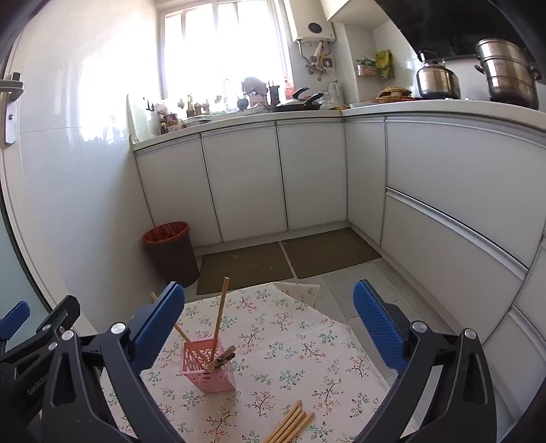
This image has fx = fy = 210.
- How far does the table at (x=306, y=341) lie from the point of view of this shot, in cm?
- ~40.9 cm.
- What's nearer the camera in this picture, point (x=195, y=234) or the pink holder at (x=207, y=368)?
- The pink holder at (x=207, y=368).
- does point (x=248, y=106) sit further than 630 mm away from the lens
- Yes.
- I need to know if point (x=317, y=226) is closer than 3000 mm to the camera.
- Yes.
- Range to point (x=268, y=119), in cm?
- ~100.7 cm.
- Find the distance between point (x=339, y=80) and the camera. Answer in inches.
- ~53.6 in.
